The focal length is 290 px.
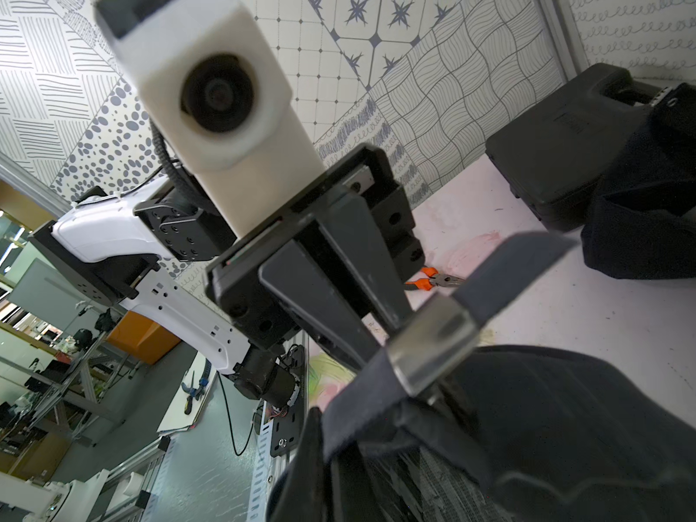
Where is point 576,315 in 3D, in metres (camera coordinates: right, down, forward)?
(0.249, 0.056, 0.349)

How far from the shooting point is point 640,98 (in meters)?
0.432

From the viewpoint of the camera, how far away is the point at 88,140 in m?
0.575

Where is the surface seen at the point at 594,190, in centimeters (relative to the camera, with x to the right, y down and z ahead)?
(29.0, -7.8, 37.3)

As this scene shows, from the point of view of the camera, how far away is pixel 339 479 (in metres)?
0.069

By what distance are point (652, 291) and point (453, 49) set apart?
0.504 meters

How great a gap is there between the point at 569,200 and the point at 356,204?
0.383 meters

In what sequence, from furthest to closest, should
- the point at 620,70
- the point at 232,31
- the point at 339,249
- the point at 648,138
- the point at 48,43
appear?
the point at 48,43 > the point at 620,70 > the point at 648,138 > the point at 339,249 > the point at 232,31

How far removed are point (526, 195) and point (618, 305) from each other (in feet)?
0.537

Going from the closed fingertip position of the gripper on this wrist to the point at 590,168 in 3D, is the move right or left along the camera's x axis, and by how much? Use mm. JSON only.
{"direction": "right", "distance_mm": 297}

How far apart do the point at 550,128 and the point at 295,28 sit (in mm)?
463

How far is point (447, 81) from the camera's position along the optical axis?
61.4cm

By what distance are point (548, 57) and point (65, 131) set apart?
3.307ft

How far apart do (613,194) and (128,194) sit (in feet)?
1.477

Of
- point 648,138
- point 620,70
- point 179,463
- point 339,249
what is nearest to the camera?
point 339,249

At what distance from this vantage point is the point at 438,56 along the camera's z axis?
590 millimetres

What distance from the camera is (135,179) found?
2.063 ft

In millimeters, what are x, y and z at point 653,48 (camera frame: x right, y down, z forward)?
(457, -300, 479)

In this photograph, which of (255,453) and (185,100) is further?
(255,453)

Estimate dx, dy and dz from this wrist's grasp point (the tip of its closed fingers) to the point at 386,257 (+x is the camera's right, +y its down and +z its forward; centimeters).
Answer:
(2.1, -5.0, 1.1)

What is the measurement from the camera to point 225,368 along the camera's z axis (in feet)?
1.536

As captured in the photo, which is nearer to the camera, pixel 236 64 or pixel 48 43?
pixel 236 64

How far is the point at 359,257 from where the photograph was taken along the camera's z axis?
10.8cm

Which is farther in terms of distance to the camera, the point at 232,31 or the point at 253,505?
the point at 253,505

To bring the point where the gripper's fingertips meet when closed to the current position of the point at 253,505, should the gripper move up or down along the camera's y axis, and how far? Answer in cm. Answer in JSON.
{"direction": "down", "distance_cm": 32.0}

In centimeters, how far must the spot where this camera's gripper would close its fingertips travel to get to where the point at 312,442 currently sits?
1.6

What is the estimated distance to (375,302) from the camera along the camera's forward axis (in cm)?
10.1
